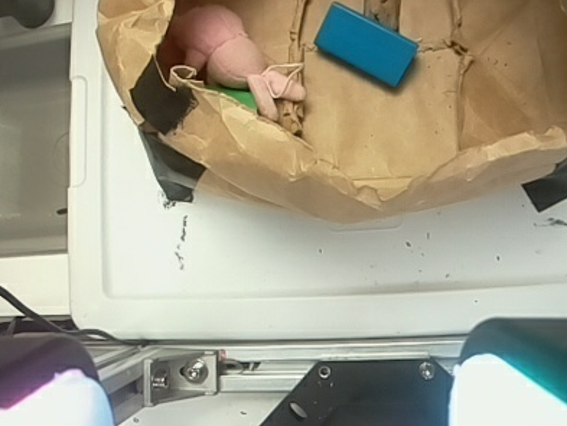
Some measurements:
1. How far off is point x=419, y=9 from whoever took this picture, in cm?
31.3 cm
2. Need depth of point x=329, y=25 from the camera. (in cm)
29.8 cm
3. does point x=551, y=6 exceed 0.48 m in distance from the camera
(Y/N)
N
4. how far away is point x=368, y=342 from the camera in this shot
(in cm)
29.8 cm
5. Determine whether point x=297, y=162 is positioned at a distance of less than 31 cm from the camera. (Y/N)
Y
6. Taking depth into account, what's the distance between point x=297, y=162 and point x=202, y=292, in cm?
16.0 cm
